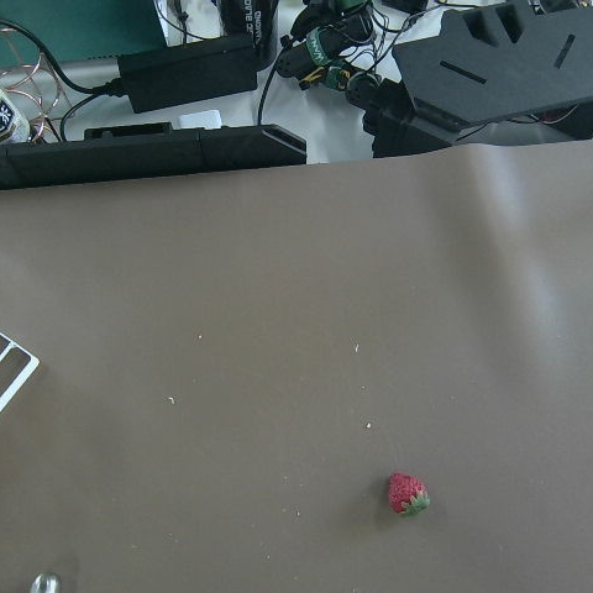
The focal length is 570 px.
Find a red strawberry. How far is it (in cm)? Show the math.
Position in the image: (409, 499)
Opposite edges: (389, 494), (428, 494)
Apparent size = 428 - 389 = 39 px
Actual size ≈ 3.1 cm
Distance from the camera = focal length * actual size / apparent size = 570 * 3.1 / 39 = 45.3 cm
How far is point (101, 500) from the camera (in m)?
0.489
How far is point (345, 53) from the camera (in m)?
0.727
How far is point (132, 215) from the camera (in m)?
0.582
